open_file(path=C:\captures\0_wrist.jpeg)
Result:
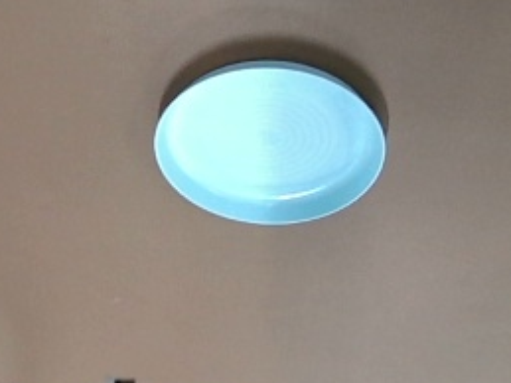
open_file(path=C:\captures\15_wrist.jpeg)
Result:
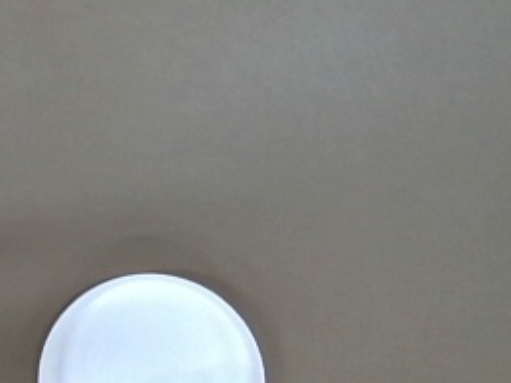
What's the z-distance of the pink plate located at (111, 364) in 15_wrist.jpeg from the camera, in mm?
About 622 mm
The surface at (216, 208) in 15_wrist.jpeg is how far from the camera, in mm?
About 624 mm
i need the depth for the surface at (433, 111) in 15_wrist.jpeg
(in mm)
About 633 mm
